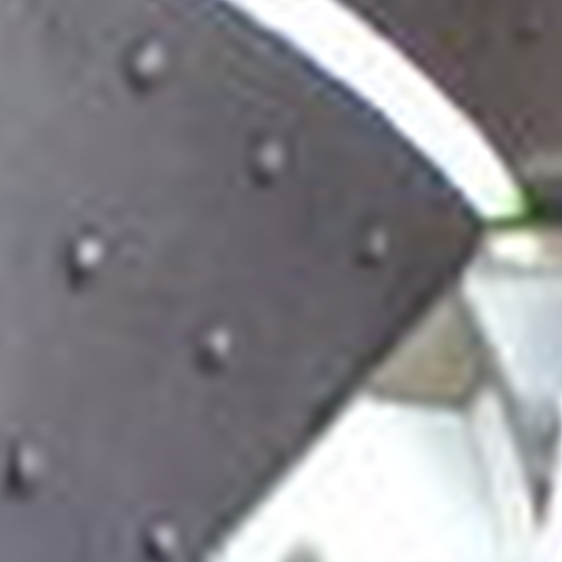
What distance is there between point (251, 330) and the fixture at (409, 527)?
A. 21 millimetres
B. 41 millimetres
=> B.
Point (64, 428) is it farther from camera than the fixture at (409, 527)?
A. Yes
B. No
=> B.
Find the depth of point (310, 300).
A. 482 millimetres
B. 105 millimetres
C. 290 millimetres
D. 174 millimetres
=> D.
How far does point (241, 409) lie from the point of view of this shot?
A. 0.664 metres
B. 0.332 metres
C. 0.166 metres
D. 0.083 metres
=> C.
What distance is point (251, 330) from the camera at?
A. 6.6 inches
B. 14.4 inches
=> A.
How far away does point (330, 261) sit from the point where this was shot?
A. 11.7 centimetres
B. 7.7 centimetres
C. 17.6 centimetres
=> C.
